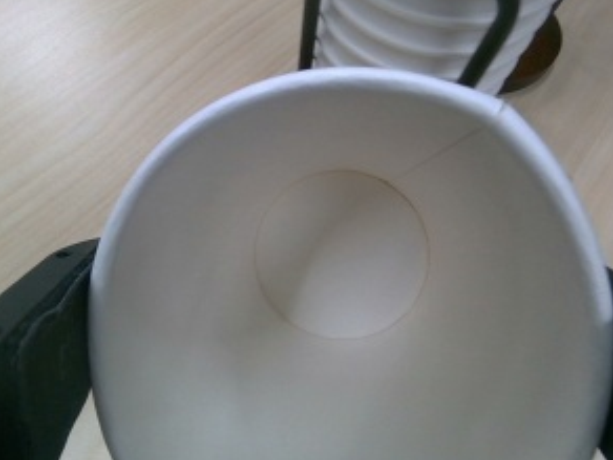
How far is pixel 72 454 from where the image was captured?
166 millimetres

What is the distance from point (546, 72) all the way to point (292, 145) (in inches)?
10.55

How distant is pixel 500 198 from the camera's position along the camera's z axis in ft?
0.256

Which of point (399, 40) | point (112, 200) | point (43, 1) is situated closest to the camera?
point (399, 40)

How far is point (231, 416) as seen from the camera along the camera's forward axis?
0.301 ft

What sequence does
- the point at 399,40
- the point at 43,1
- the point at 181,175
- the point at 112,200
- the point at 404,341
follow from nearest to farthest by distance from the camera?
the point at 181,175, the point at 404,341, the point at 399,40, the point at 112,200, the point at 43,1

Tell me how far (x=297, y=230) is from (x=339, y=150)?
0.024 m

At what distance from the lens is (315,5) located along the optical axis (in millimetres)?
173

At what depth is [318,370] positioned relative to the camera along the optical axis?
104 mm

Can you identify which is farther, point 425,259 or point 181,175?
point 425,259

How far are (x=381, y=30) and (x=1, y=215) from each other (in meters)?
0.188

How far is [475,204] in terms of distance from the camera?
0.085 meters

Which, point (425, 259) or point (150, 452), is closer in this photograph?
point (150, 452)

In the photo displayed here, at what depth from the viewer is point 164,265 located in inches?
3.33

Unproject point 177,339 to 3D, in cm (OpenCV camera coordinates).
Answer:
(-2.6, 2.2, 9.0)

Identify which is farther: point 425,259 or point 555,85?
point 555,85

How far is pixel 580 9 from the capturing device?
0.325 m

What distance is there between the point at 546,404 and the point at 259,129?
2.53 inches

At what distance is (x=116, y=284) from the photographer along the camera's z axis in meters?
0.077

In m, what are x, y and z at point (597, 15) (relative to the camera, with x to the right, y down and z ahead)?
(0.194, -0.144, 0.323)

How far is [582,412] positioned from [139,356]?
7.3 cm

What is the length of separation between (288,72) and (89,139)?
121 millimetres

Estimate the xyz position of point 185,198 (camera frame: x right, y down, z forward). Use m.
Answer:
(-0.022, -0.006, 0.080)
